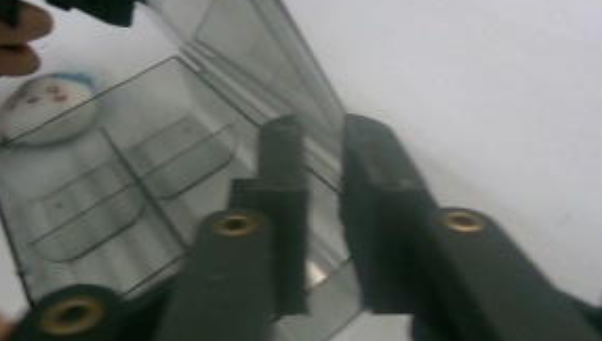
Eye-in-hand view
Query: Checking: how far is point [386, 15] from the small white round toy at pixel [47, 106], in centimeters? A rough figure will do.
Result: The distance is about 25 centimeters.
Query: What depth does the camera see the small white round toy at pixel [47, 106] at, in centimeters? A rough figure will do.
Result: It's about 29 centimeters away.
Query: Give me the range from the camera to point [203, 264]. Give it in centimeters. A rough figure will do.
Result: Roughly 7 centimeters.
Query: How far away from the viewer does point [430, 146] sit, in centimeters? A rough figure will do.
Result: Its depth is about 26 centimeters.
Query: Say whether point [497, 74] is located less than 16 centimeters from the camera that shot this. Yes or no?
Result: No.
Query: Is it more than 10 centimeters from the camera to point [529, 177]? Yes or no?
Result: Yes.
